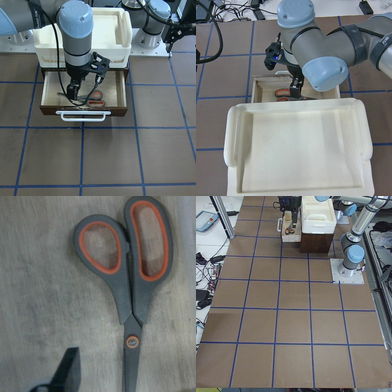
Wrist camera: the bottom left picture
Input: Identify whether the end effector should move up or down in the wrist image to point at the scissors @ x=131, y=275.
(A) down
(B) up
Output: (B) up
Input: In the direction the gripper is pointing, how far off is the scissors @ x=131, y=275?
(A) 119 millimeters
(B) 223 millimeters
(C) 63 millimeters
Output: (C) 63 millimeters
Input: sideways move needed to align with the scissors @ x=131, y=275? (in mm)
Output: left by 6 millimeters
